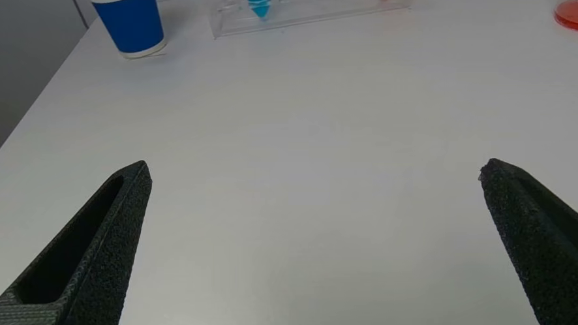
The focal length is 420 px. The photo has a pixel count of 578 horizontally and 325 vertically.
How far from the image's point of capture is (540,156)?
295 millimetres

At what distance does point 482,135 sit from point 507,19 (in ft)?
0.69

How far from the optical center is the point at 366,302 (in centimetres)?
22.8

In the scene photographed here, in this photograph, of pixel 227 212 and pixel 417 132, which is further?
pixel 417 132

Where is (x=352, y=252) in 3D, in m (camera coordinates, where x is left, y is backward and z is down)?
(-0.039, -0.254, 0.055)

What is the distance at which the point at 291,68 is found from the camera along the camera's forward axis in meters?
0.44

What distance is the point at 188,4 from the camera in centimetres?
64.5

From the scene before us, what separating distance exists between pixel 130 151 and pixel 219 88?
0.11 meters

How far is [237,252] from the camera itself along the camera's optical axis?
0.27 meters

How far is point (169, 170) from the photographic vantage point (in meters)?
0.34

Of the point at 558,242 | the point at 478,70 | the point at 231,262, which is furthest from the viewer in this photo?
the point at 478,70

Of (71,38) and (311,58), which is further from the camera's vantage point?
(71,38)

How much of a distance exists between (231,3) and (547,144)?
1.238 ft

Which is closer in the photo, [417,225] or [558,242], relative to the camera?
[558,242]

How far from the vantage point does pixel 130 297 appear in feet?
0.82

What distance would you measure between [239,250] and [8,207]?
0.21 meters

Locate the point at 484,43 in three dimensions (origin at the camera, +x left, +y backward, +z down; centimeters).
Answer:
(-19.5, -42.7, -11.8)

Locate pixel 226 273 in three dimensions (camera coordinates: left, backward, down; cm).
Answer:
(3.8, -25.5, 6.8)

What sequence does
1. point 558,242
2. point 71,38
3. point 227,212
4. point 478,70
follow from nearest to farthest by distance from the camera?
point 558,242 < point 227,212 < point 478,70 < point 71,38

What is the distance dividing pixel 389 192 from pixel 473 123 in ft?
0.34

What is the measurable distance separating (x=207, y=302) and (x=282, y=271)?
0.156 feet

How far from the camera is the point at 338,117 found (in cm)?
36.3

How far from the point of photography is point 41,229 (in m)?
0.31
